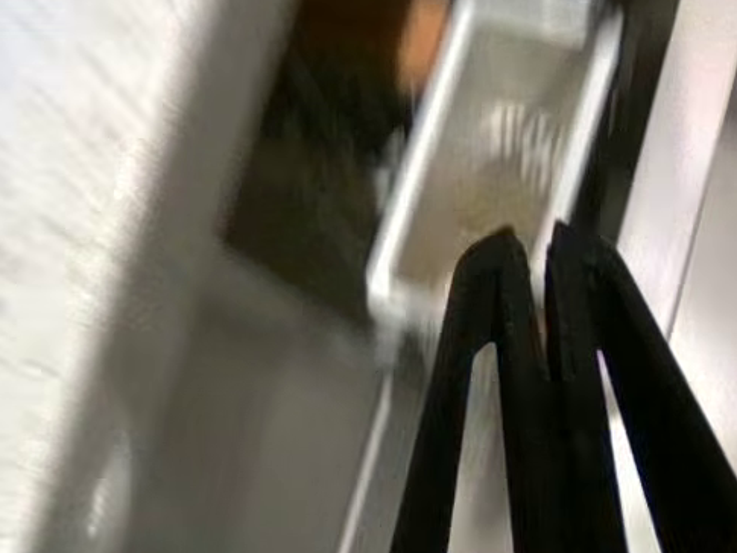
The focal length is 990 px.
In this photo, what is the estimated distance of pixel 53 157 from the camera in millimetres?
212

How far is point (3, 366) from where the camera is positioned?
204 millimetres

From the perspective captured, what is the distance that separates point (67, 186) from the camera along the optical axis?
0.210m

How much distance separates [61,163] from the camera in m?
0.211
